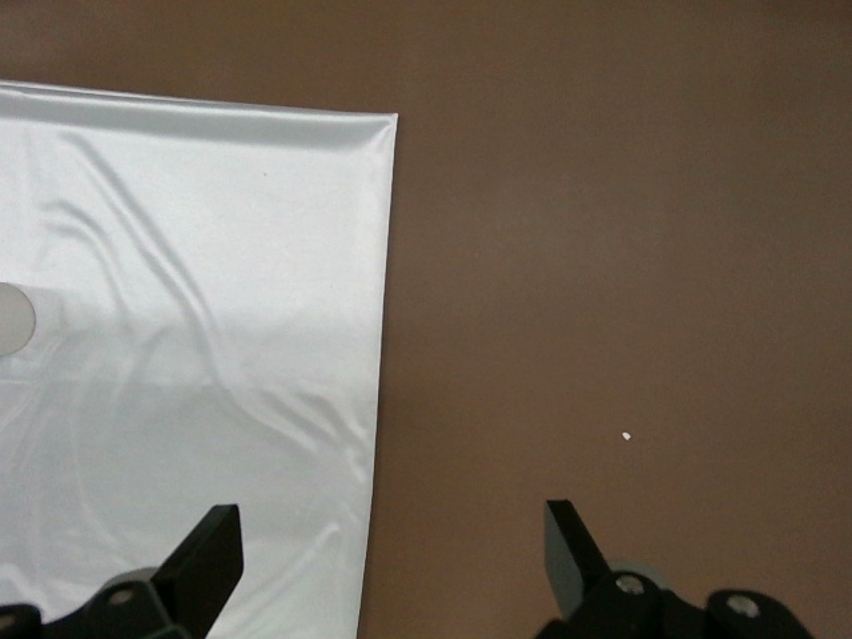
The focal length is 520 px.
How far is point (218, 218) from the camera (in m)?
0.596
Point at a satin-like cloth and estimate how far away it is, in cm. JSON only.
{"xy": [193, 246], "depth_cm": 59.9}
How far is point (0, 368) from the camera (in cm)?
61.3
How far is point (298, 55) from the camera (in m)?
0.580
